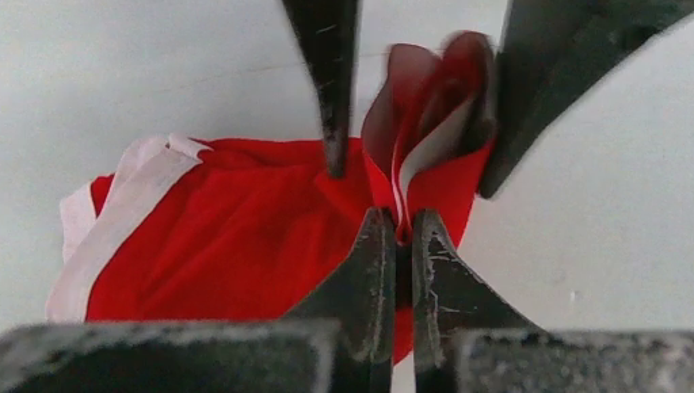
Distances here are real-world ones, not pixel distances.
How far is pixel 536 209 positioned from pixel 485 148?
0.185 ft

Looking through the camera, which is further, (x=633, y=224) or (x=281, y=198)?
(x=281, y=198)

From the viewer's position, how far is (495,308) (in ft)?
0.274

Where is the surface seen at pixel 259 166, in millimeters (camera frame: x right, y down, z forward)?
(-34, -13, 237)

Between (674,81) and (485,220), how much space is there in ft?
0.278

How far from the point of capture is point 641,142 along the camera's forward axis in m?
0.193

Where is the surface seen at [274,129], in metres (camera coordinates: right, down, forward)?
(-0.033, -0.032, 0.278)

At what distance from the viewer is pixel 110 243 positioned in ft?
0.783

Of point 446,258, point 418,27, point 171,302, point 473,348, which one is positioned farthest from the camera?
point 418,27

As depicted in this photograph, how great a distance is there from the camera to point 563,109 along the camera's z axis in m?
0.137

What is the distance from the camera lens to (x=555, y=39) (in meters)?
0.126

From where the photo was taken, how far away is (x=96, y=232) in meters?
0.243

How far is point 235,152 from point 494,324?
0.602ft

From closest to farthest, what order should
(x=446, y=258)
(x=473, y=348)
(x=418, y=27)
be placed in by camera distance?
1. (x=473, y=348)
2. (x=446, y=258)
3. (x=418, y=27)

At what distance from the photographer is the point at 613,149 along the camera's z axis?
197 millimetres

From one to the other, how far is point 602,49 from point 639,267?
90mm

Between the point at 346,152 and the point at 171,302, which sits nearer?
the point at 346,152

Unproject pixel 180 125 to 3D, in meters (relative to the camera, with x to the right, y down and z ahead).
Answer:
(-0.084, -0.037, 0.310)

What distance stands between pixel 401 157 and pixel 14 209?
28.2 centimetres

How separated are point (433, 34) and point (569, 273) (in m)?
0.125

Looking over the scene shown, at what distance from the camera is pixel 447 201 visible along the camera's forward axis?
0.155m

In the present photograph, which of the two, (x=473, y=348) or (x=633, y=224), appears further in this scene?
(x=633, y=224)

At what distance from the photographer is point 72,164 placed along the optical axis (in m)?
0.338
